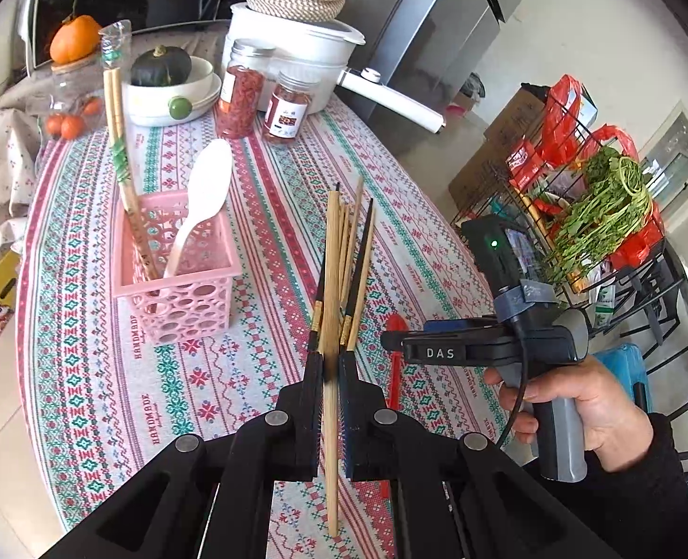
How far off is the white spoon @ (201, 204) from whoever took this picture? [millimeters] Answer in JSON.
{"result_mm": 171}
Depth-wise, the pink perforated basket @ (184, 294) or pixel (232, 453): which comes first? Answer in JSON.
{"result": "pixel (232, 453)"}
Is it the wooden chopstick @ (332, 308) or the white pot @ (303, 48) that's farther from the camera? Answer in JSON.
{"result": "white pot"}
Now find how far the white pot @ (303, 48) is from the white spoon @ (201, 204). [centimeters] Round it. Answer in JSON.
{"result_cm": 34}
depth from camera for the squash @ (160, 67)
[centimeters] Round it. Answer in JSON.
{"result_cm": 26}
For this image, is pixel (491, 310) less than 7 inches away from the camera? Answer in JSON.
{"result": false}
